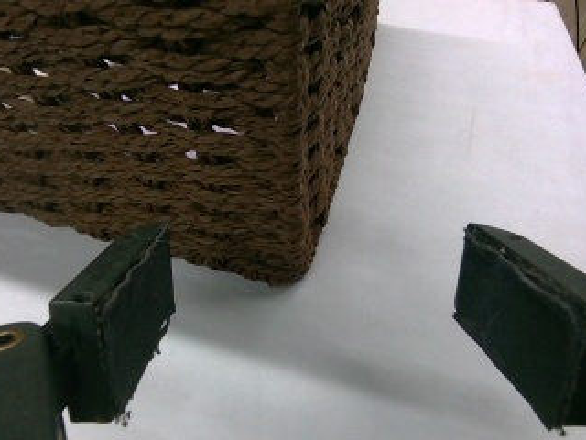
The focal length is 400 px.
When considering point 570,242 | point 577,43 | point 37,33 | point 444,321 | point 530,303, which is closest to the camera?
point 530,303

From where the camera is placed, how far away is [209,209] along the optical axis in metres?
0.133

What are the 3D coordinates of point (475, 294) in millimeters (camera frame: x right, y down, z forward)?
(41, 17, 90)

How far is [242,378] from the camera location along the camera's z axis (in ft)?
0.417

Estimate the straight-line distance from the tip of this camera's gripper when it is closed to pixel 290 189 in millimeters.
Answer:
16

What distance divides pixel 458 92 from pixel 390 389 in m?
0.190

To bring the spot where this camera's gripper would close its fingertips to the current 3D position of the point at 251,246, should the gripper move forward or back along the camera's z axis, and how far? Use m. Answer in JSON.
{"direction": "forward", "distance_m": 0.025}

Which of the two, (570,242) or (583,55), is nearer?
(570,242)

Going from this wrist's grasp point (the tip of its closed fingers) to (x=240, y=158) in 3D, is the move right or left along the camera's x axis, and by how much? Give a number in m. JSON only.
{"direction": "left", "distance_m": 0.020}

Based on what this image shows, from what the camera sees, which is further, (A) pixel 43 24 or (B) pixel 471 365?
(B) pixel 471 365

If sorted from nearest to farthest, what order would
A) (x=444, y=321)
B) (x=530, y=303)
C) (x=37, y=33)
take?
(x=530, y=303)
(x=37, y=33)
(x=444, y=321)

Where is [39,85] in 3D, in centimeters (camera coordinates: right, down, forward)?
(-7.3, -3.9, 11.1)

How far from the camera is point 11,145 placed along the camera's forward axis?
148mm

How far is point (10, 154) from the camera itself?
0.493ft

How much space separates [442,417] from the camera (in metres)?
0.121

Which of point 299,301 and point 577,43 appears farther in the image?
point 577,43

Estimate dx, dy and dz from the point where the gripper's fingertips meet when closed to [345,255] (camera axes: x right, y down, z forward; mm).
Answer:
(16, 8, 49)

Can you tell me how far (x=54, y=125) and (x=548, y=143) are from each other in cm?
23.0

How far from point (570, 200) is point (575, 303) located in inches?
5.70

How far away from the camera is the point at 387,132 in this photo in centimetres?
21.7

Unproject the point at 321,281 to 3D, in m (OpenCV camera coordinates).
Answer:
(0.011, 0.023, 0.152)

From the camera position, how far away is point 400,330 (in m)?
0.140

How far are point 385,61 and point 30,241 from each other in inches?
9.19

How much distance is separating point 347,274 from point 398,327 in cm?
2.7

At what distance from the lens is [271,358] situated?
0.132m

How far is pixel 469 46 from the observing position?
28.5 centimetres

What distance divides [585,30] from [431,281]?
1.463m
